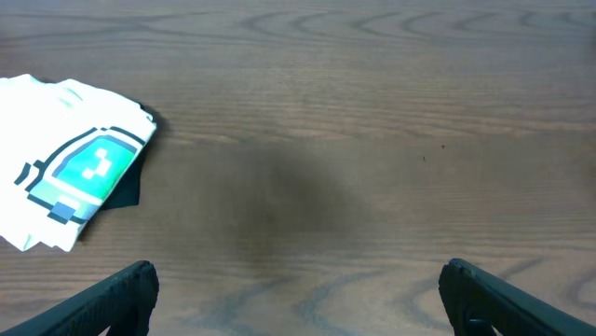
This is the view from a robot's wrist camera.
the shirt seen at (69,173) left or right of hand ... left
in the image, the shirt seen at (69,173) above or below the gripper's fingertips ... above
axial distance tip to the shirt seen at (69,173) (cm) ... 20
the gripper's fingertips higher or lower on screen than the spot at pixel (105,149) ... lower
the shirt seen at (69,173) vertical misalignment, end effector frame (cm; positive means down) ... 7
